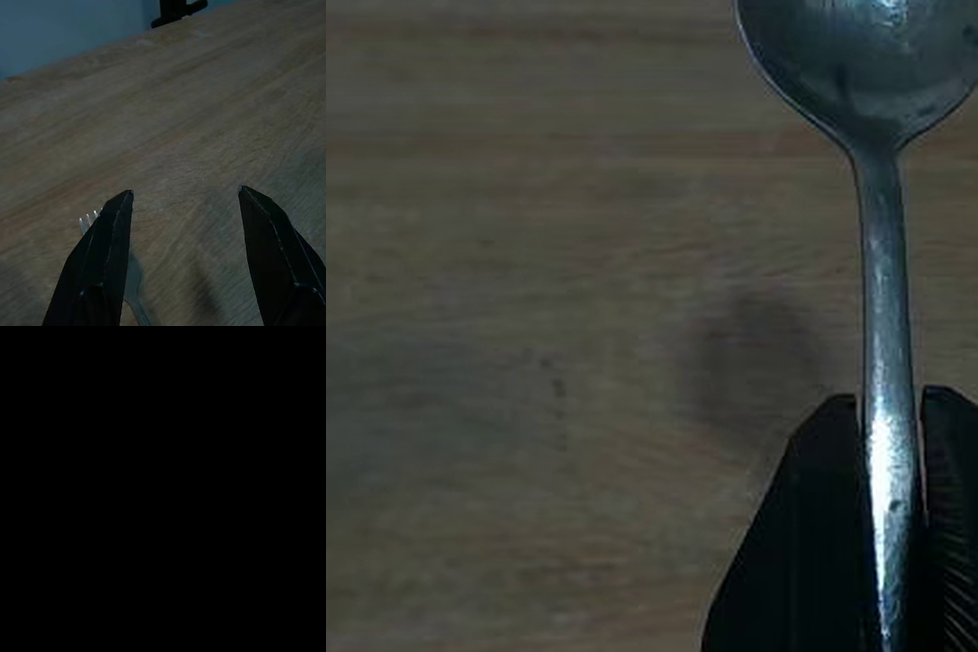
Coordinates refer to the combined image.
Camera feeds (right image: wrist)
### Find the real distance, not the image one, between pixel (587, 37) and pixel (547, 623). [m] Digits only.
0.263

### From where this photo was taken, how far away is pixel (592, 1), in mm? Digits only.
404

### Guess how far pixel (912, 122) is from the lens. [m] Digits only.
0.121

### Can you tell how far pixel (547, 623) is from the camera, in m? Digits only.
0.184

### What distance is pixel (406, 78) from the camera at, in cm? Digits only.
34.9

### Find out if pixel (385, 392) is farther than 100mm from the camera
Yes.

